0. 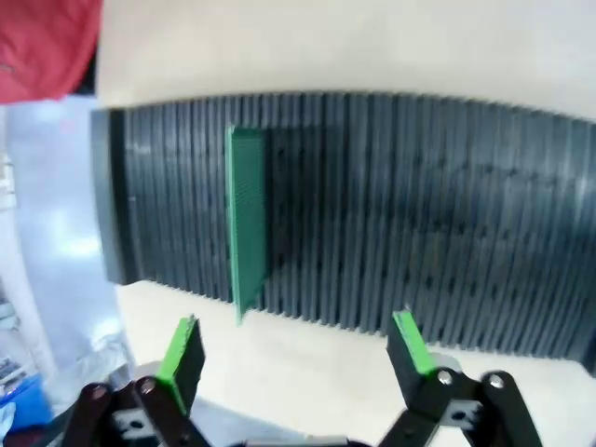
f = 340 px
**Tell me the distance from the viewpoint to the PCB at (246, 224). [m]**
0.214

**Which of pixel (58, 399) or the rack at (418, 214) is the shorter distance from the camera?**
rack at (418, 214)

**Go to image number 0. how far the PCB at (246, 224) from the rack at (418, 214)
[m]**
0.112

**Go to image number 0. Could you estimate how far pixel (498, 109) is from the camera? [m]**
0.177

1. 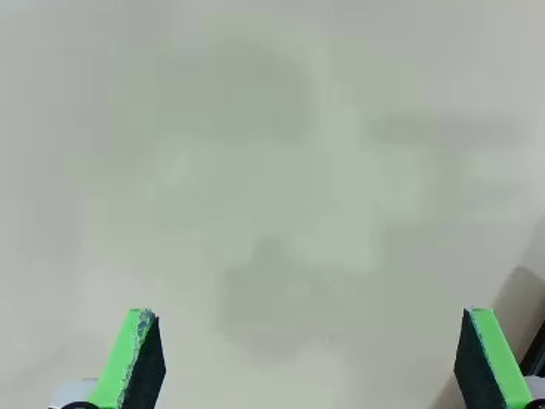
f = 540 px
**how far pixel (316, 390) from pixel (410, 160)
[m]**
0.124

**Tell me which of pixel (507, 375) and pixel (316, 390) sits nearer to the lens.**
pixel (507, 375)

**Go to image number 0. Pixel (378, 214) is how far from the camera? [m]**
0.224

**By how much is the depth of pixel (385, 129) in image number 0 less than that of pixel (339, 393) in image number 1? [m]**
0.044

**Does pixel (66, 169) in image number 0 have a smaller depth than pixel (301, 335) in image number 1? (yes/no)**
no

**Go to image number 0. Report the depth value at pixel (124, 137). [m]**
0.280

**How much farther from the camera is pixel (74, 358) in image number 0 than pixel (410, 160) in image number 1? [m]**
1.850

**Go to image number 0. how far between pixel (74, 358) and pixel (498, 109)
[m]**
2.918

